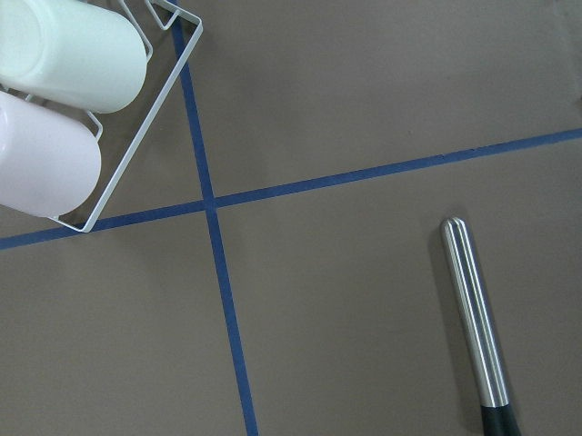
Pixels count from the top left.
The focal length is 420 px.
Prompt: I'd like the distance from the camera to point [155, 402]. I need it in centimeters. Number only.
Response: 37.5

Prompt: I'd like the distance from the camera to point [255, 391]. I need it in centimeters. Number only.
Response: 38.3

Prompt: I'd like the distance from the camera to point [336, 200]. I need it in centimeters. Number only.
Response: 41.0

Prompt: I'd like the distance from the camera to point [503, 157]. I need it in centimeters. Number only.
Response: 42.9

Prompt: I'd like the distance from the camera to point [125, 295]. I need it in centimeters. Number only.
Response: 38.3

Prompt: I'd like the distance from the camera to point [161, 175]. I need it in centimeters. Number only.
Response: 39.8

